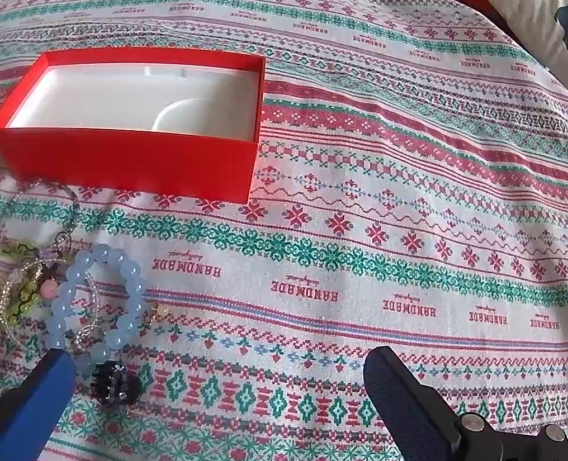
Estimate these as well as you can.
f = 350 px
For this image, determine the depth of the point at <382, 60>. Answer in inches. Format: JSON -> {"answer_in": 14.0}
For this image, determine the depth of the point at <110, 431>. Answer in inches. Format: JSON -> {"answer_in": 5.4}
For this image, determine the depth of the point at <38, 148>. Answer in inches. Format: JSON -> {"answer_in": 6.8}
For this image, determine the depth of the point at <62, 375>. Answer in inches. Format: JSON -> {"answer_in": 3.2}
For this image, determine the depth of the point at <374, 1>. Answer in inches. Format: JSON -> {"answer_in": 15.5}
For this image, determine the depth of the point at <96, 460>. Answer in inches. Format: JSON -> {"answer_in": 4.9}
